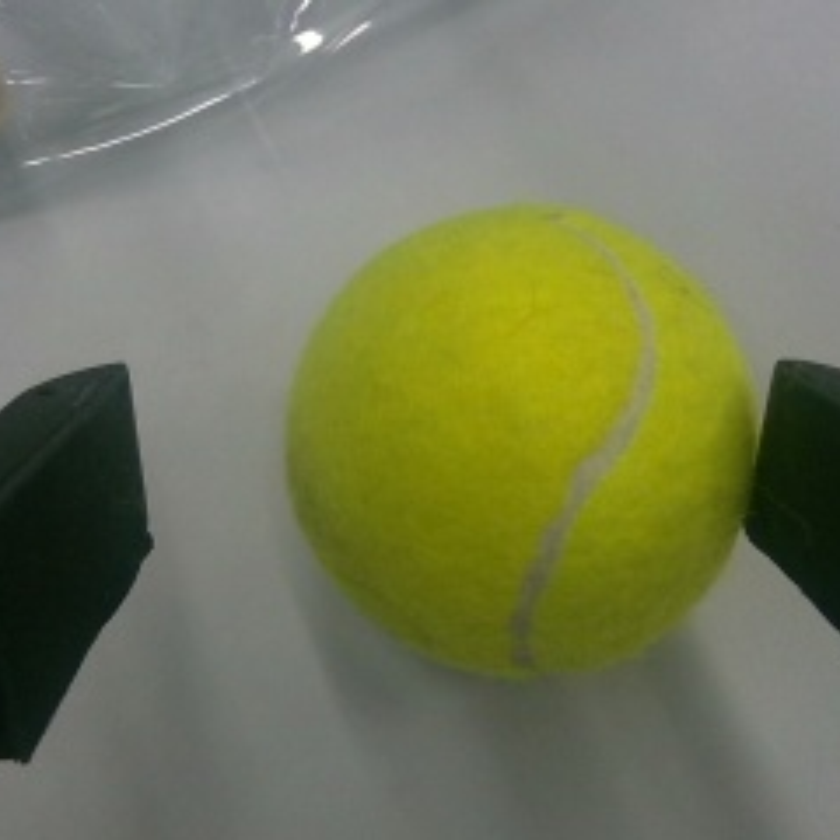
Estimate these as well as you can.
(1) Tell me if the tennis ball at (x=523, y=421) is wider than 5 inches. (Y/N)
Solution: N.
(2) What's the distance to the tennis ball at (x=523, y=421) from the camera position? (Unit: inches) Just the number.
Solution: 3.4
